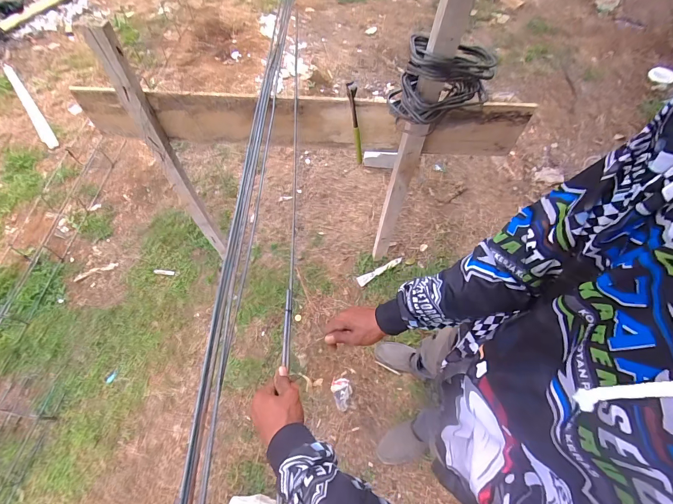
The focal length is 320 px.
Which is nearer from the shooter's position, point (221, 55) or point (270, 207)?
point (270, 207)

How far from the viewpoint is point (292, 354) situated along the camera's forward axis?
129.1 cm

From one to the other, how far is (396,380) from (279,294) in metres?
0.602

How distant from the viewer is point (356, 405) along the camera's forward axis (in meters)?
1.217

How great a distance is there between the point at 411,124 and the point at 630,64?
2.080 m

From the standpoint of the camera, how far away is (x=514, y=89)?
6.291 ft

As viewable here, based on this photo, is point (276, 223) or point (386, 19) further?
point (386, 19)

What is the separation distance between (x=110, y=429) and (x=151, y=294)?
1.740 feet

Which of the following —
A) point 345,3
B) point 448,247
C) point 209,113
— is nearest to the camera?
point 209,113

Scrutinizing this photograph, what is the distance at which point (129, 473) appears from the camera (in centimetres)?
113.2

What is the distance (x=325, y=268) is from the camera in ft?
4.857

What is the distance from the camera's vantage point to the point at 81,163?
1.771 meters

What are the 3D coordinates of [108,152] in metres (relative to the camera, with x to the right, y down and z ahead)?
(-1.241, -0.542, 1.756)

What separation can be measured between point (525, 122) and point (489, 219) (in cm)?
73.8

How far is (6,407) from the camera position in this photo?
122.7 cm

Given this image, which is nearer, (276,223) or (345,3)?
(276,223)

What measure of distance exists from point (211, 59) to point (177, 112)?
153.8 cm

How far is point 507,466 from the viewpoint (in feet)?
1.089

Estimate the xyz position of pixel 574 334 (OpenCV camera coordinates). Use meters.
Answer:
(0.193, 0.067, 0.263)

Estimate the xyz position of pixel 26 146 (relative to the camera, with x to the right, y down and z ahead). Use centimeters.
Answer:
(-175.8, -59.8, 183.7)

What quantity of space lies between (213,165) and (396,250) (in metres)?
1.124

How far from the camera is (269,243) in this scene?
5.231 feet

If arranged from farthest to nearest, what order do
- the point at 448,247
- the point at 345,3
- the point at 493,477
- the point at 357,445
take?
the point at 345,3 > the point at 448,247 > the point at 357,445 > the point at 493,477
